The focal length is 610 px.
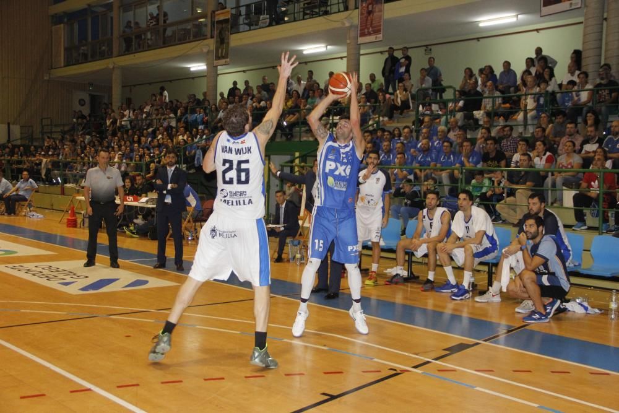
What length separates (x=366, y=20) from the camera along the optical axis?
16891mm

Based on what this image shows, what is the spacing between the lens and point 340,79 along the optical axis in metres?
6.61

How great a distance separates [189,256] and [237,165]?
7.13 meters

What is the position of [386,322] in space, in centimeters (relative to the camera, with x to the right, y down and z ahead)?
(87, 131, 693)

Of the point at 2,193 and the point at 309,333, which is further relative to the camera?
the point at 2,193

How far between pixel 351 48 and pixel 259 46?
4.80 meters

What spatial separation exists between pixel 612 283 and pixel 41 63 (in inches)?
1207

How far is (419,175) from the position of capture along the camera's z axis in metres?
12.5

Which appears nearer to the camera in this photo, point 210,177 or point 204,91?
point 210,177

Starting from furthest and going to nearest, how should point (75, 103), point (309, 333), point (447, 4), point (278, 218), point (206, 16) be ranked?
point (75, 103), point (206, 16), point (447, 4), point (278, 218), point (309, 333)

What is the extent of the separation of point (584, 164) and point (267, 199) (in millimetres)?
7139

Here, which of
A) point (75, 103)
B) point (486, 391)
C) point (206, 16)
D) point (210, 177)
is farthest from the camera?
point (75, 103)

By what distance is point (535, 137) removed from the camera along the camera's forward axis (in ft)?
38.6

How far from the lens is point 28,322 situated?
20.7ft

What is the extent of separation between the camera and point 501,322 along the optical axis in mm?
7137

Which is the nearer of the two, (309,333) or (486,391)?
(486,391)

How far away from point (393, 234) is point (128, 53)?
20.5m

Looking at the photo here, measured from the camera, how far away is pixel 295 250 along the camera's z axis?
38.1 ft

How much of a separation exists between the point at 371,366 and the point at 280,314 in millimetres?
2054

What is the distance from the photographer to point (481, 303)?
827cm

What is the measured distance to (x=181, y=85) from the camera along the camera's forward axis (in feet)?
99.9

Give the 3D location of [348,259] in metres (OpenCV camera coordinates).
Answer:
(0.41, 0.55, 6.35)

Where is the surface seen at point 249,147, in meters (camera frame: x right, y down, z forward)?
(-0.49, -0.49, 5.01)
